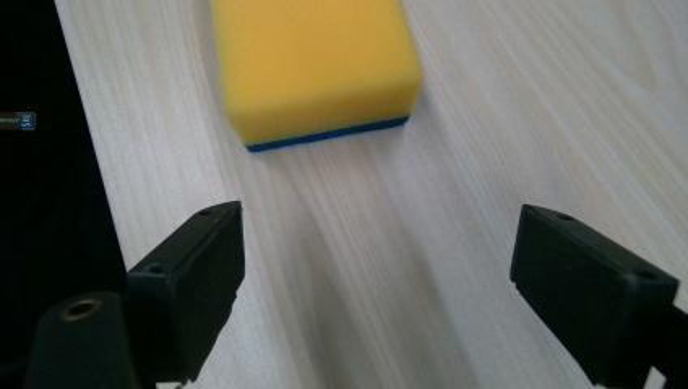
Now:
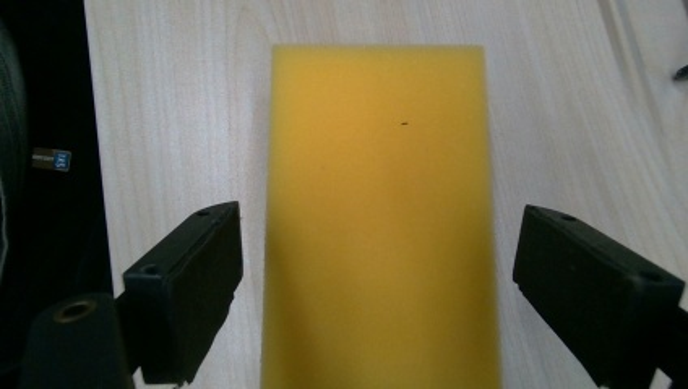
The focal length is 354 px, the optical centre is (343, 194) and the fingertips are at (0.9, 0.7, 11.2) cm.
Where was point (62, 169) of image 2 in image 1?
[28, 128]
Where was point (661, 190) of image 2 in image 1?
out of view
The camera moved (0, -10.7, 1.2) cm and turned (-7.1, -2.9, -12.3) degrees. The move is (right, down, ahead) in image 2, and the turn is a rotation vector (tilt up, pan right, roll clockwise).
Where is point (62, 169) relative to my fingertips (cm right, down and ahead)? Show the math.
Same point in image 1: (28, 128)
Lens distortion: small
With the camera's turn undone = (28, 128) rotated by (7.1, 2.9, 12.3) degrees = (72, 21)
Shift in y = 21 - 169 = -148 px
Pixels from centre = 21 - 194 = -173 px
Depth = (focal length * move down - pixels from centre * move ahead) / shift = (354 * (-10.7) - (-173) * 1.2) / (-148) = (-3787.8 - (-207.6)) / (-148) = -3580.2 / (-148) = 24.2 cm
Right of the camera: about -19.4 cm
Down from the camera: about -1.7 cm
From the fingertips = (right, down, depth) - fingertips = (-19.4, -1.7, 24.2) - (0.9, 0.7, 11.2) = (-20.3, -2.4, 13.0) cm
Between the fingers? no
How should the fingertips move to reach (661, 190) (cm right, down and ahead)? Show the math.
Same point in image 1: out of view, so can't triangulate
Depth: about 14.1 cm
Right of the camera = (x - centre x) * depth / focal length = (661 - 343) * 14.1 / 354 = 12.7 cm
Down from the camera = (y - centre y) * depth / focal length = (190 - 194) * 14.1 / 354 = -0.2 cm
From the fingertips = (right, down, depth) - fingertips = (12.7, -0.2, 14.1) - (0.9, 0.7, 11.2) = (11.8, -0.9, 2.9) cm
Between the fingers? no
